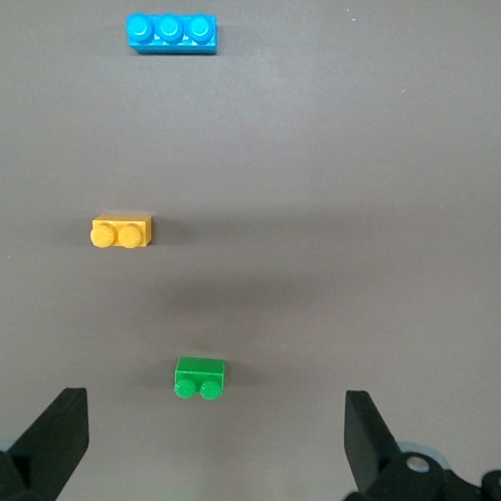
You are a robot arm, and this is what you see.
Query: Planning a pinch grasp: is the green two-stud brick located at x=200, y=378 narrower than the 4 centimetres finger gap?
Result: No.
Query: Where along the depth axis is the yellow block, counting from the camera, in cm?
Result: Looks like 50.1 centimetres.
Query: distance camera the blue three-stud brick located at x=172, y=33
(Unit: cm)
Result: The blue three-stud brick located at x=172, y=33 sits about 46.1 centimetres away.
